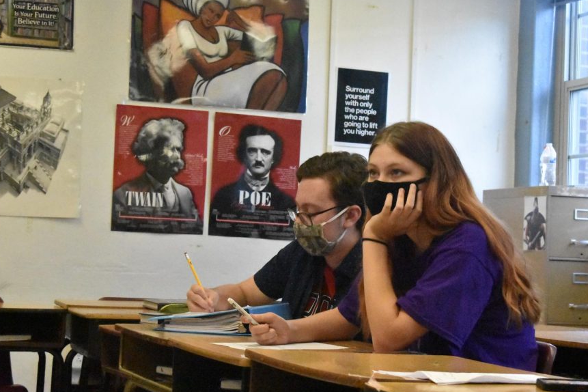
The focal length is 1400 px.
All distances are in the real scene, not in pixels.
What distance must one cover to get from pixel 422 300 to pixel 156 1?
5664 mm

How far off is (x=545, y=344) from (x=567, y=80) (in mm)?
5949

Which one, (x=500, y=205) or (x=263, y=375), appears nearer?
(x=263, y=375)

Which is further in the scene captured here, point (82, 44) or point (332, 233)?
point (82, 44)

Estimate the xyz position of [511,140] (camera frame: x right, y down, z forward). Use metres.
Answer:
(1.48, -0.38, 9.54)

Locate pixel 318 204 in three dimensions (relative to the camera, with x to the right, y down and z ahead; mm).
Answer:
(78, 27, 4435)

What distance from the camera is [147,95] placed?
27.5ft

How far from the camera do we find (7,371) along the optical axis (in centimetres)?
620

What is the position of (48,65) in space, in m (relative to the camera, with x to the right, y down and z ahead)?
(-1.43, -0.76, 8.16)

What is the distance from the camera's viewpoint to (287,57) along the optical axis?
8.80m

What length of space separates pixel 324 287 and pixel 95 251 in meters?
3.98

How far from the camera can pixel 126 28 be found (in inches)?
329

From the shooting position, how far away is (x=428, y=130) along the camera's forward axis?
348cm

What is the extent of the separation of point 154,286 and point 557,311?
92.8 inches

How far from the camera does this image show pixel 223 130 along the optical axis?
856cm

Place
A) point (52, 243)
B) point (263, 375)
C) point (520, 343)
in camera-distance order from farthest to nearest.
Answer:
point (52, 243)
point (520, 343)
point (263, 375)

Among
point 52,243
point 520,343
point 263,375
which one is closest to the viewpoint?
point 263,375

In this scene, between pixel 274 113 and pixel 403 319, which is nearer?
pixel 403 319

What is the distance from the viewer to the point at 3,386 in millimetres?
5789

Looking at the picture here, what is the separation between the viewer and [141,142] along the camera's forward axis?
27.4 feet

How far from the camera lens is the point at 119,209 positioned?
27.1ft

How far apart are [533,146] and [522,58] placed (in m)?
0.67

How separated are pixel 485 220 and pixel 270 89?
5.56 metres
